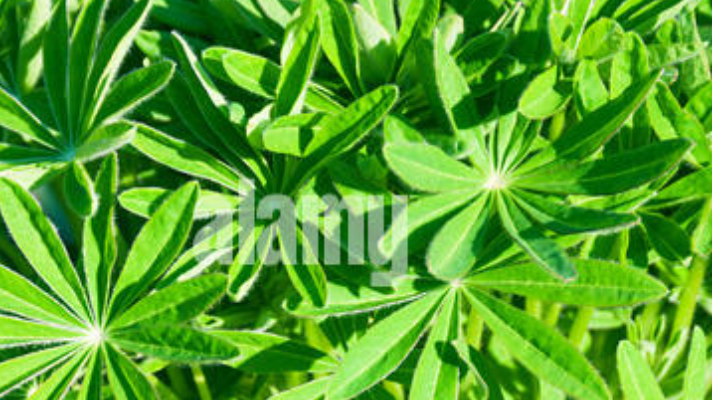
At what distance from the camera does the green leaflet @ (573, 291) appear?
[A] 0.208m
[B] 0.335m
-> B
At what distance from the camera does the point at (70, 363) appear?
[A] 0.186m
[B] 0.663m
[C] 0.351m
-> C
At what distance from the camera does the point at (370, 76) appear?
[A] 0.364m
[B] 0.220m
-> A
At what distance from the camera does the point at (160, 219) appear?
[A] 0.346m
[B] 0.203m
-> A
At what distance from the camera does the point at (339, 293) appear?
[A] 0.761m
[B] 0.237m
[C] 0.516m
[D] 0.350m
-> D
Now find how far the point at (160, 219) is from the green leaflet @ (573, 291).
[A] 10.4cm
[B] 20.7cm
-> A
